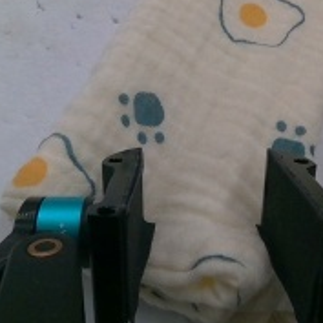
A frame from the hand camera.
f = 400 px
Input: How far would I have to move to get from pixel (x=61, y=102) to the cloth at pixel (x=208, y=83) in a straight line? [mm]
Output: 51 mm
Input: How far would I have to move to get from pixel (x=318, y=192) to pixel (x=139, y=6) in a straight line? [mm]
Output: 101 mm
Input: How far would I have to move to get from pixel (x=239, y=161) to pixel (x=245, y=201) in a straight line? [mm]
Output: 14 mm
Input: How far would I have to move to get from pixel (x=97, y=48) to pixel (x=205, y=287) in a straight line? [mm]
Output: 99 mm
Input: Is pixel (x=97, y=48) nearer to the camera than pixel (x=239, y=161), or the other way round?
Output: pixel (x=239, y=161)
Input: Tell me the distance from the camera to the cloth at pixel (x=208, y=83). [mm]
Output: 131 mm
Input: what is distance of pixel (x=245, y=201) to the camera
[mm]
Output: 106 mm
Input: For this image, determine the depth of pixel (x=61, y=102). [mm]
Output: 139 mm
